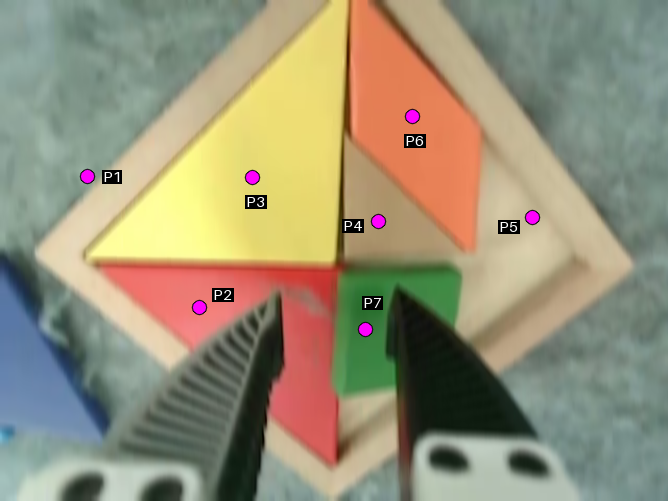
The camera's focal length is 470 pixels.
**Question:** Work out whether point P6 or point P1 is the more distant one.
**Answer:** It would be point P1.

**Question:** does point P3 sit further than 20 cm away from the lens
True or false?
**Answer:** false

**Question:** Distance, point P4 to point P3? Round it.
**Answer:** Just about 3 cm.

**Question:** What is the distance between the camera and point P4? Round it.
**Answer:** Around 12 cm.

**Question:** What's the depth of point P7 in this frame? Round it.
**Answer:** It's roughly 13 cm from the lens.

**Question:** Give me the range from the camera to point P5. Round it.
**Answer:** It's about 13 cm away.

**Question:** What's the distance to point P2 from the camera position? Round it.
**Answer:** I'd say 13 cm.

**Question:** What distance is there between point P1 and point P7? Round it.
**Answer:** About 9 cm apart.

